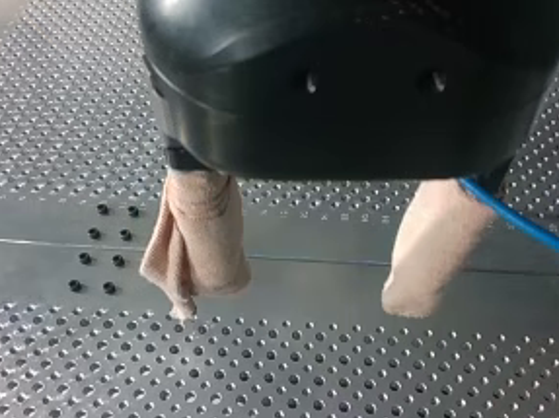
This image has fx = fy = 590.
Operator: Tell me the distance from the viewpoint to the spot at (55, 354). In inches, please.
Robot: about 18.8 inches
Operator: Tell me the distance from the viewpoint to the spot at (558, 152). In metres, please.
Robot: about 0.641 metres
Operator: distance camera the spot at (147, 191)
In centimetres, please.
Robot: about 59.6 centimetres
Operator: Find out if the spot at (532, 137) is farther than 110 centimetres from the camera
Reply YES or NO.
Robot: NO
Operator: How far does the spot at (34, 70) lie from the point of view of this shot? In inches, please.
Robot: about 28.8 inches
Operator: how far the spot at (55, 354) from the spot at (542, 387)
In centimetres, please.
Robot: about 38.7 centimetres
